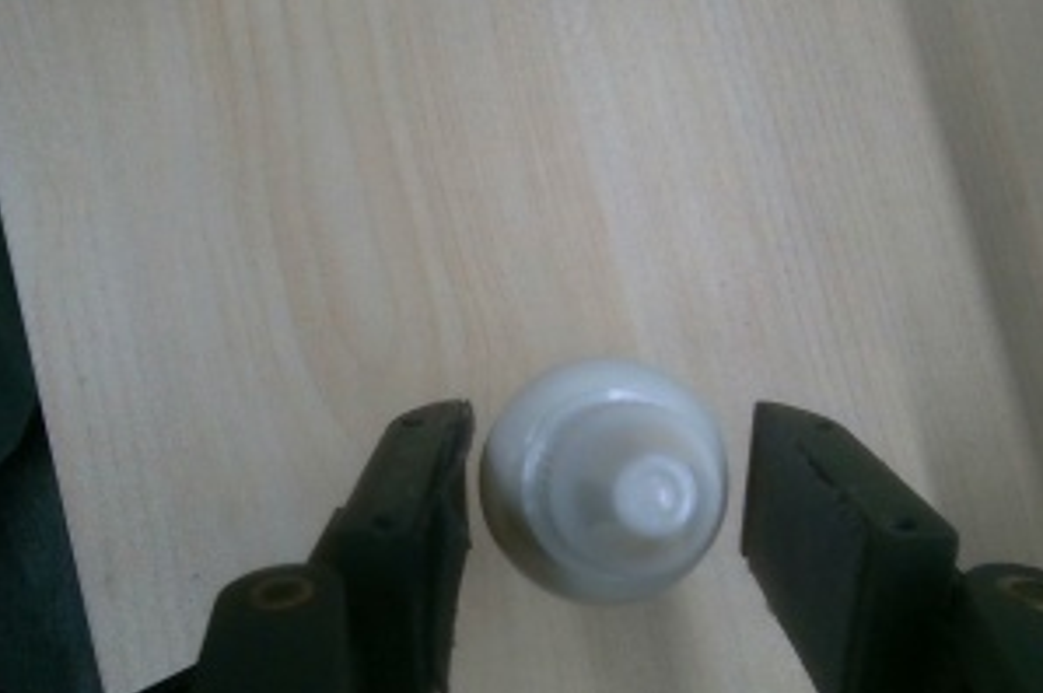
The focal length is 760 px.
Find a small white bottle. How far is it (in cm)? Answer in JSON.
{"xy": [603, 484], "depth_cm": 8.1}
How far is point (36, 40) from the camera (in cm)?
14.5
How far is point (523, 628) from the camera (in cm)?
14.1
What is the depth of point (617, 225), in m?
0.14
